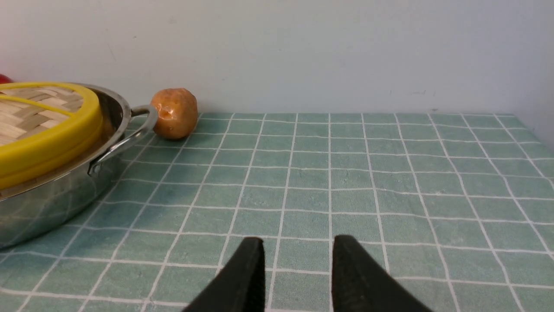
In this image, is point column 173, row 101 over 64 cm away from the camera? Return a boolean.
false
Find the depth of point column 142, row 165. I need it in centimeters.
~47.7 cm
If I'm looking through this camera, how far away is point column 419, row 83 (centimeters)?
~54.9 cm
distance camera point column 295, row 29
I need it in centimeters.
~51.8 cm
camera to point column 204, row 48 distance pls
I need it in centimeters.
~54.3 cm
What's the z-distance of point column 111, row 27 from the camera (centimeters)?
~53.7 cm
